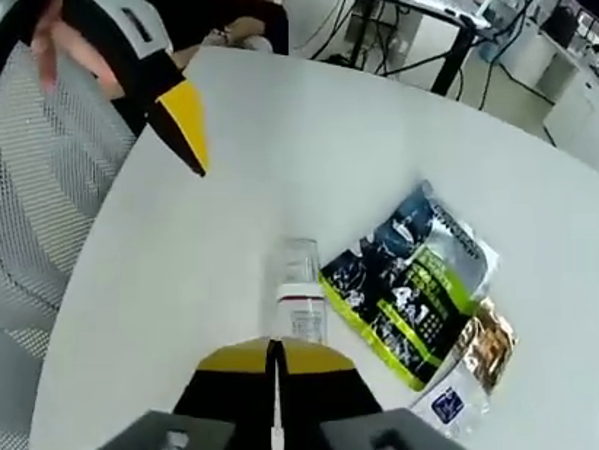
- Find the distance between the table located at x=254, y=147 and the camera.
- 0.272 meters
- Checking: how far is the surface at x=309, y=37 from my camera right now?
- 1.509 meters
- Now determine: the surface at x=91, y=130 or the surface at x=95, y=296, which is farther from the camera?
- The surface at x=91, y=130
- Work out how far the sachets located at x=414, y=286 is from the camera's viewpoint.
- 0.222 meters
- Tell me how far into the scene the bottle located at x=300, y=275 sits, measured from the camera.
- 0.210 meters
